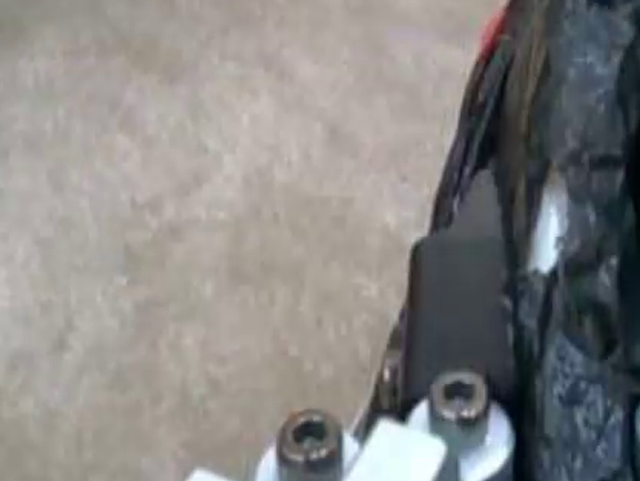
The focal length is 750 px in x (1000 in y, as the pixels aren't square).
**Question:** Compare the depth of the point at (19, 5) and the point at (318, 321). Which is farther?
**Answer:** The point at (19, 5)

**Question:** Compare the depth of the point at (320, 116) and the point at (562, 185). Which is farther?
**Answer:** The point at (320, 116)

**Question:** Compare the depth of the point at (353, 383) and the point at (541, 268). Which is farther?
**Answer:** The point at (353, 383)

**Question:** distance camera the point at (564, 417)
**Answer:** Around 0.08 m

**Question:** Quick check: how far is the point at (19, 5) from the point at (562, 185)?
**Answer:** Around 0.68 m

